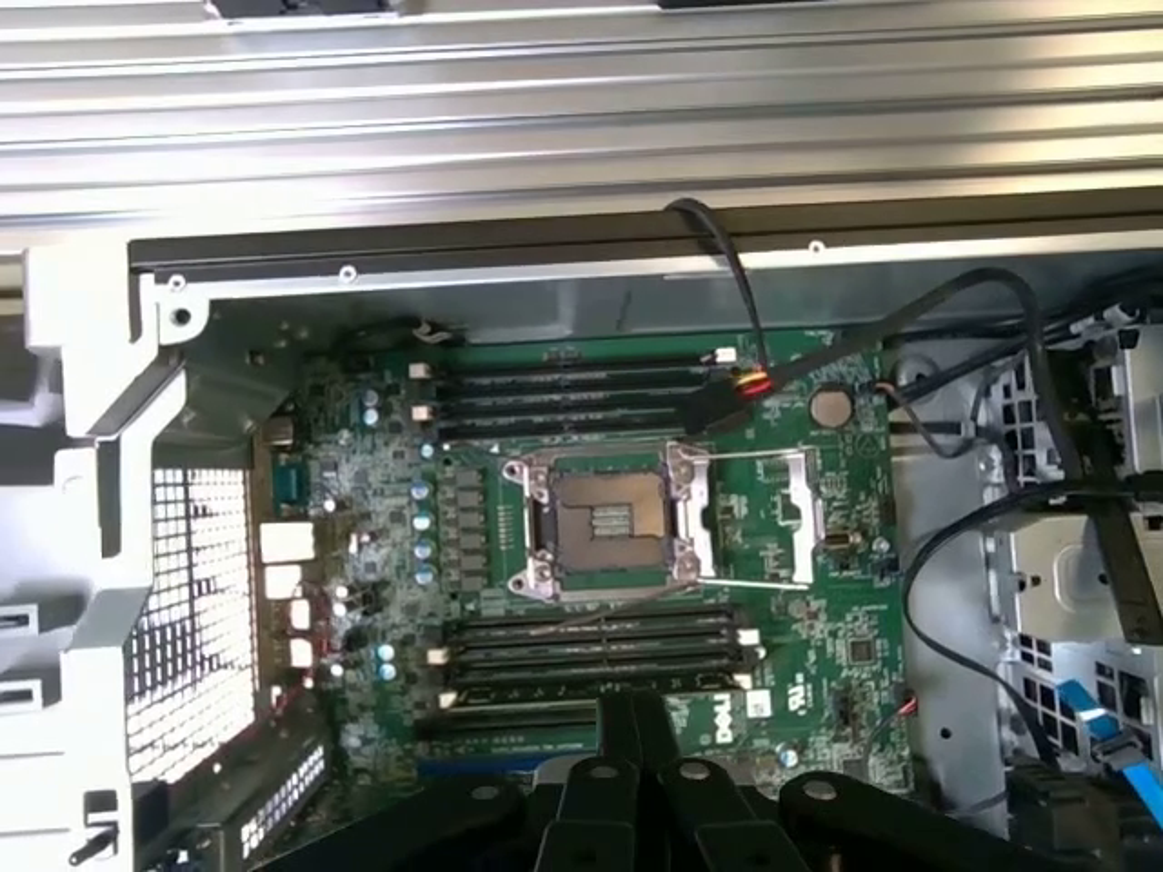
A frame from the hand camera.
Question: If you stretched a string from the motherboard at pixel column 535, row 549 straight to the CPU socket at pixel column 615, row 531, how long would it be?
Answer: 41 millimeters

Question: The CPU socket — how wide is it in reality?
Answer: 86 millimeters

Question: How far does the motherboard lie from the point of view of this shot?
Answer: 354 millimeters

